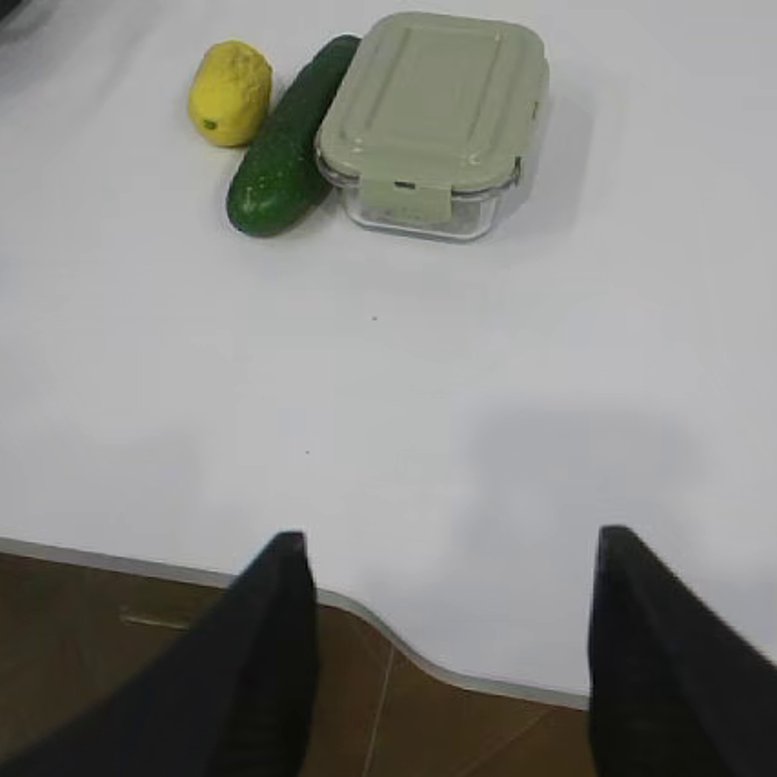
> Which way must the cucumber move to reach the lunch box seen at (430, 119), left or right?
right
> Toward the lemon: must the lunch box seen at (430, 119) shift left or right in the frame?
left
